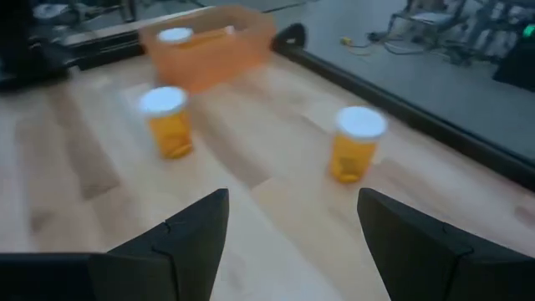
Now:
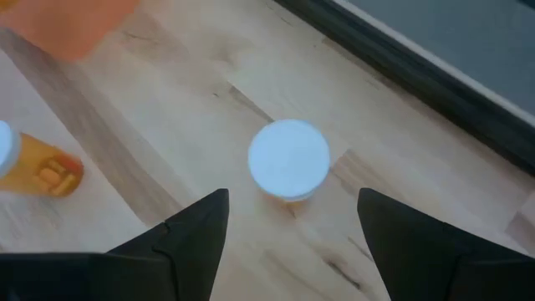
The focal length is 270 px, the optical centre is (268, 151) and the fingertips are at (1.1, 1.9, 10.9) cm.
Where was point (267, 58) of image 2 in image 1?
[327, 105]
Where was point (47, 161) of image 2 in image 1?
[175, 134]
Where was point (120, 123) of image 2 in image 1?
[225, 127]
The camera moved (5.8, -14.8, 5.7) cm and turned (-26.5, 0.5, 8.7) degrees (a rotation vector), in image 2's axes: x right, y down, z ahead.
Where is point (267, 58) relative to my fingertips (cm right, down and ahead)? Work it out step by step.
Match in image 1: (327, 105)
Lens distortion: small
With the camera's turn undone = (327, 105) rotated by (26.5, -0.5, -8.7) degrees = (317, -57)
Parallax in y = -57 − 58 = -115 px
Pixels from centre = -57 − 151 = -208 px
Depth = (focal length × move down − pixels from centre × move ahead) / parallax = (270 × (-14.8) − (-208) × 5.7) / (-115) = (-3996 − (-1185.6)) / (-115) = -2810.4 / (-115) = 24.4 cm
Right of the camera = (x − centre x) × depth / focal length = (267 − 268) × 24.4 / 270 = -0.1 cm
Down from the camera = (y − centre y) × depth / focal length = (58 − 151) × 24.4 / 270 = -8.4 cm
Offset = (right, down, depth) − fingertips = (-0.1, -8.4, 24.4) − (1.1, 1.9, 10.9) = (-1.2, -10.3, 13.5) cm
If I closed now, would that point be between the fingertips? no
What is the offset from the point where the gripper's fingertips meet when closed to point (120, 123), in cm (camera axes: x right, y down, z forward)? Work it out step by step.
Match in image 1: (225, 127)
Lens distortion: small
With the camera's turn undone = (225, 127) rotated by (26.5, -0.5, -8.7) degrees = (201, -6)
Parallax in y = -6 − 123 = -129 px
Pixels from centre = -6 − 151 = -157 px
Depth = (focal length × move down − pixels from centre × move ahead) / parallax = (270 × (-14.8) − (-157) × 5.7) / (-129) = (-3996 − (-894.9)) / (-129) = -3101.1 / (-129) = 24.0 cm
Right of the camera ≈ -13.3 cm
Down from the camera ≈ -2.6 cm
Offset = (right, down, depth) − fingertips = (-13.3, -2.6, 24.0) − (1.1, 1.9, 10.9) = (-14.4, -4.5, 13.1) cm
If I closed now, would that point be between the fingertips? no
